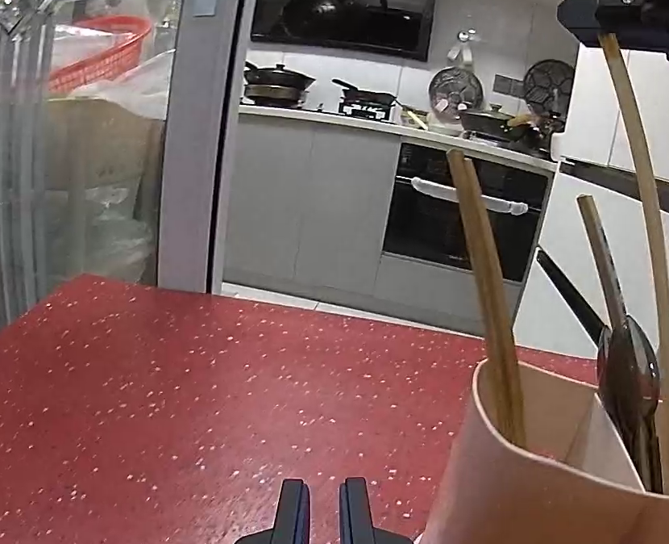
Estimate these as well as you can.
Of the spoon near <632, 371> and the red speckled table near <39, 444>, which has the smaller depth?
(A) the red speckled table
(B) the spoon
(B) the spoon
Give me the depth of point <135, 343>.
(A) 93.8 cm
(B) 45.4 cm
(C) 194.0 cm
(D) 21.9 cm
(B) 45.4 cm
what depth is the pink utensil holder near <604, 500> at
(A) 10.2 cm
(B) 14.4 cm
(B) 14.4 cm
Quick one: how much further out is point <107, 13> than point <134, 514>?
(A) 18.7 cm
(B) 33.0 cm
(B) 33.0 cm
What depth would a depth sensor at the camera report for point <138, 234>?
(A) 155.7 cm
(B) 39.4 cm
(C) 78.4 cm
(C) 78.4 cm
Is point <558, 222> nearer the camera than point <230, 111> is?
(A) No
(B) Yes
(A) No
